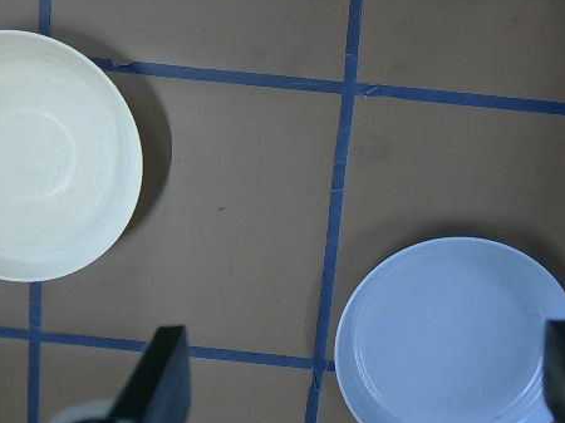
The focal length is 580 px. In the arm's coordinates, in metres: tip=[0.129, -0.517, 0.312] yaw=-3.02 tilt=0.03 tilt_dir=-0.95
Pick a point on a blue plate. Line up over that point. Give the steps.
Blue plate: pixel (440, 339)
Going straight down, the gripper lands at: (340, 163)
Error right in the picture ≈ 0.081 m
Error up in the picture ≈ -0.153 m
Picture right, in the arm's axes = (cos(yaw), sin(yaw)) = (cos(-3.02), sin(-3.02)) = (-0.993, -0.121)
Picture up, in the arm's axes = (-sin(yaw), cos(yaw)) = (0.121, -0.993)
Move = error right * picture right + error up * picture up = 0.081 * (-0.993, -0.121) + (-0.153) * (0.121, -0.993) = (-0.099, 0.142) m
Goal = tip + move = (0.129, -0.517) + (-0.099, 0.142) = (0.030, -0.375) m
Length of the move = sqrt((-0.099)^2 + 0.142^2) = 0.173 m
Lined up before moving (within 0.02 m)? 0.173 >= 0.02, so no
